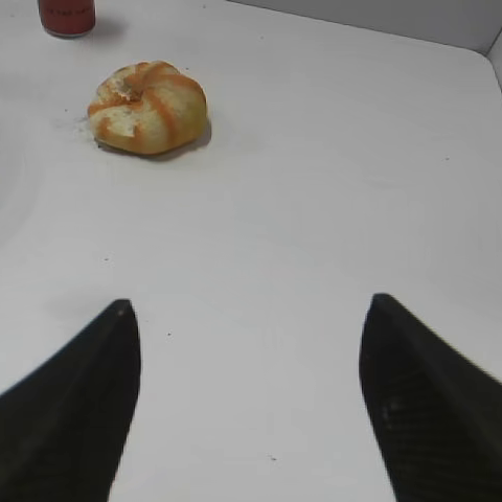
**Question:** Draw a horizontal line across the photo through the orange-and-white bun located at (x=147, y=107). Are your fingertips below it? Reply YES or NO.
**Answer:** YES

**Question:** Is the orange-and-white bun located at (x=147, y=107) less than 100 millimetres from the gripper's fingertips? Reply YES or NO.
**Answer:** NO

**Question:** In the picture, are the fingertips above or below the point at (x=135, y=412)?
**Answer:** above

